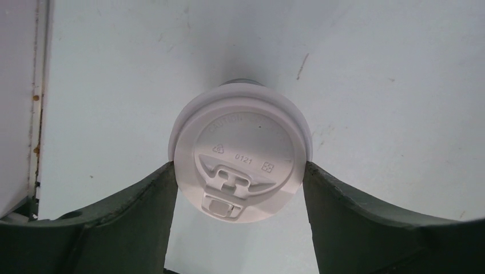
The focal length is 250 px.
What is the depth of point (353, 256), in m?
0.082
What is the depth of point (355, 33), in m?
0.218
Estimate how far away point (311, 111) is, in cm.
24.6
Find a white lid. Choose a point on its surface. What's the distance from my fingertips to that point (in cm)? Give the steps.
Where the fingertips would meet: pixel (241, 167), depth ≈ 14.9 cm
White lid: pixel (239, 145), depth ≈ 13.9 cm
Ahead = object depth - fingertip depth = 13.9 - 14.9 = -1.0 cm
Right of the fingertips ≈ -0.1 cm
Down from the fingertips ≈ -1.3 cm
Straight-line distance = sqrt(ahead^2 + right^2 + down^2) = sqrt((-1.0)^2 + (-0.1)^2 + (-1.3)^2) = 1.6 cm
